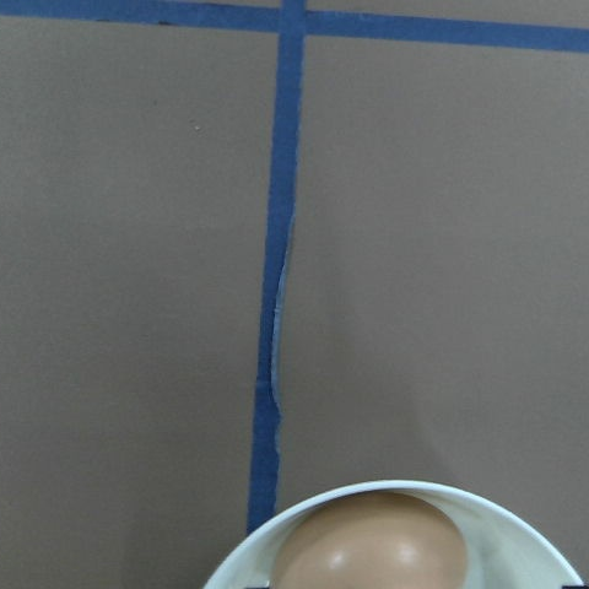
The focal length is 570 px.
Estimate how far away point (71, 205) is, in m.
0.207
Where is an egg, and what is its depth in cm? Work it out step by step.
Location: (367, 540)
Endpoints: (286, 540), (463, 540)
Apparent size = 463 − 286 = 177 px
Real size ≈ 5.3 cm
Depth = focal length × real size / apparent size = 570 × 5.3 / 177 = 17.1 cm
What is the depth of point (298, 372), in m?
0.205
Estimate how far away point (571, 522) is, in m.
0.203
